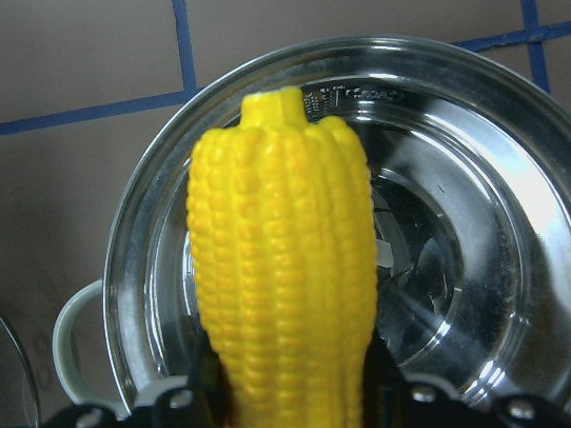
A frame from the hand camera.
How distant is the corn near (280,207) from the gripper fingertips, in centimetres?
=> 5.7
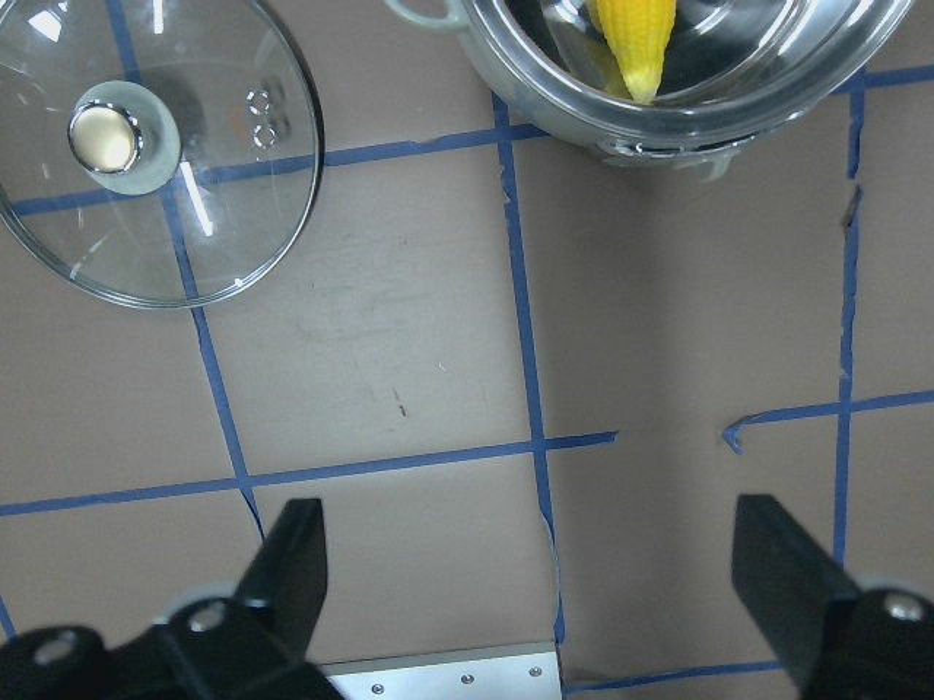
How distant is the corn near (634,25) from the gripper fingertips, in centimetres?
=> 31.0
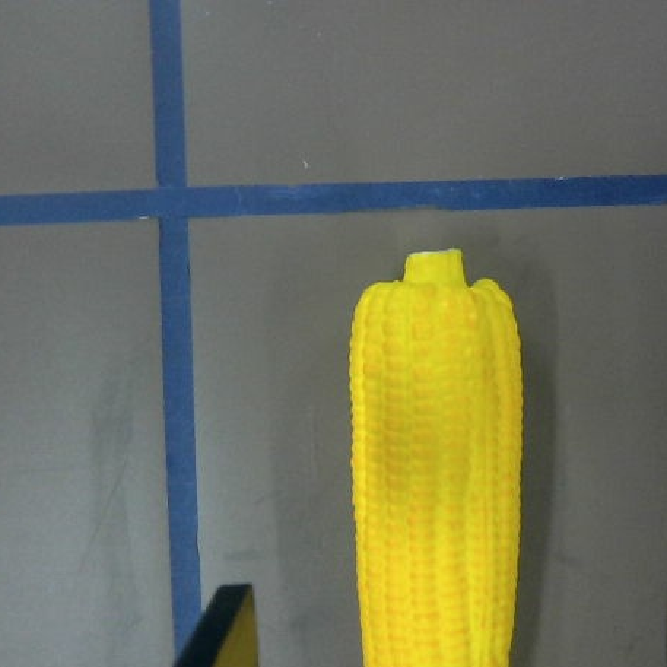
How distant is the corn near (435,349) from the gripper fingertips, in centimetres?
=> 6.3
